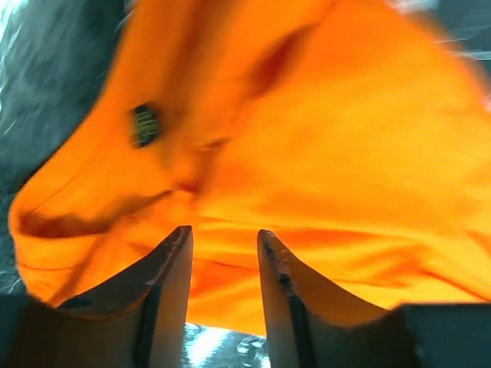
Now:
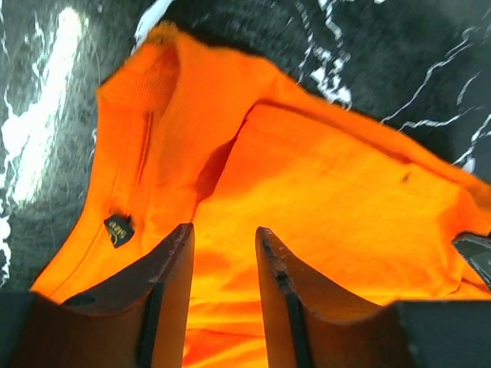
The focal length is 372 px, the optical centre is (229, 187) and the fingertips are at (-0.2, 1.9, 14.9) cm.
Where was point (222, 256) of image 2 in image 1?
[256, 171]
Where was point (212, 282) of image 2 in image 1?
[243, 201]
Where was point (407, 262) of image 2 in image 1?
[438, 203]
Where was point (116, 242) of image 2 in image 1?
[141, 140]
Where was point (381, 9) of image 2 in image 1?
out of view
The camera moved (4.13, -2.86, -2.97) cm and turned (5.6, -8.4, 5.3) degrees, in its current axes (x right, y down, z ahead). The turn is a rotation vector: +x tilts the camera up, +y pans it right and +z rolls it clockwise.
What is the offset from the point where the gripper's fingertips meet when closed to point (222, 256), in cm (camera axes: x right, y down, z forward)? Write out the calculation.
Same point in image 1: (256, 171)
Lens distortion: small
Corrected for the turn = (256, 171) rotated by (-5.6, 8.4, -5.3) degrees = (312, 202)
Disparity in x = 312 − 222 = 90 px
Pixels from centre = 312 − 229 = 83 px
Depth = (focal length × move right − pixels from centre × move ahead) ÷ disparity = (372 × 4.13 − 83 × (-2.97)) ÷ 90 = (1536.36 − (-246.51)) ÷ 90 = 1782.87 ÷ 90 = 19.8 cm
Right of the camera = (x − centre x) × depth ÷ focal length = (222 − 229) × 19.8 ÷ 372 = -0.4 cm
Down from the camera = (y − centre y) × depth ÷ focal length = (256 − 187) × 19.8 ÷ 372 = 3.7 cm
From the fingertips = (right, down, depth) − fingertips = (-0.4, 3.7, 19.8) − (-0.2, 1.9, 14.9) = (-0.2, 1.8, 4.9) cm
Between the fingers? no
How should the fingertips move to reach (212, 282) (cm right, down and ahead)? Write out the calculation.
Same point in image 1: (243, 201)
Lens distortion: small
Corrected for the turn = (243, 201) rotated by (-5.6, 8.4, -5.3) degrees = (302, 234)
Disparity in x = 302 − 212 = 90 px
Pixels from centre = 302 − 229 = 73 px
Depth = (focal length × move right − pixels from centre × move ahead) ÷ disparity = (372 × 4.13 − 73 × (-2.97)) ÷ 90 = (1536.36 − (-216.81)) ÷ 90 = 1753.17 ÷ 90 = 19.5 cm
Right of the camera = (x − centre x) × depth ÷ focal length = (212 − 229) × 19.5 ÷ 372 = -0.9 cm
Down from the camera = (y − centre y) × depth ÷ focal length = (282 − 187) × 19.5 ÷ 372 = 5.0 cm
From the fingertips = (right, down, depth) − fingertips = (-0.9, 5.0, 19.5) − (-0.2, 1.9, 14.9) = (-0.7, 3.1, 4.6) cm
Between the fingers? no
